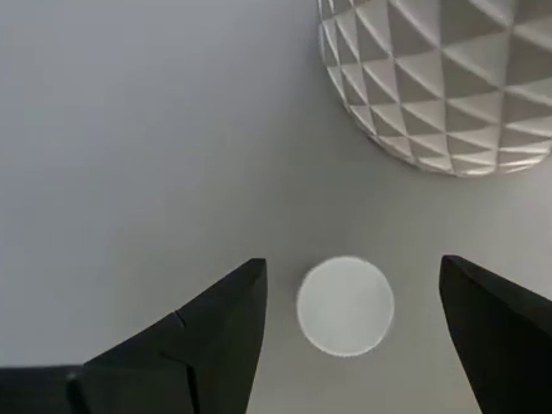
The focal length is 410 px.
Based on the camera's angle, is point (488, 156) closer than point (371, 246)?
Yes

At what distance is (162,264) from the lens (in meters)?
0.176

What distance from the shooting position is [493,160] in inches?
5.43

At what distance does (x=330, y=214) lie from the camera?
6.92 inches

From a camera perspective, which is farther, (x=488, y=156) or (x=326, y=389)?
(x=326, y=389)

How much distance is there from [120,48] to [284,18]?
74 millimetres

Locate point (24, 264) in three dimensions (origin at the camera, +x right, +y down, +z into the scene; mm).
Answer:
(-101, 24, 178)

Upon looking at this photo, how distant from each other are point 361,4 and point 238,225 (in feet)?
0.332

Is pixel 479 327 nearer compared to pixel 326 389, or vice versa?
pixel 479 327

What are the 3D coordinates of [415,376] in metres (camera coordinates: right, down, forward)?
(0.058, 0.071, 0.165)

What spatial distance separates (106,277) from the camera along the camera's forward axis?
0.176 meters

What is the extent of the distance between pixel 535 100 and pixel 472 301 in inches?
1.97

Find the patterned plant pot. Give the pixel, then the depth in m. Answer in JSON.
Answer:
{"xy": [489, 73], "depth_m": 0.089}

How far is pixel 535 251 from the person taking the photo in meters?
0.169

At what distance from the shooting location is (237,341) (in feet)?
0.259

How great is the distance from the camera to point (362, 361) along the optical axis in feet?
0.547

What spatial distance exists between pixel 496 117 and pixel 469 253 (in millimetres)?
83

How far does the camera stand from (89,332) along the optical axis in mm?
173

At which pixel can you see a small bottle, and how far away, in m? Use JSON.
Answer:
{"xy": [347, 307], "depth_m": 0.113}
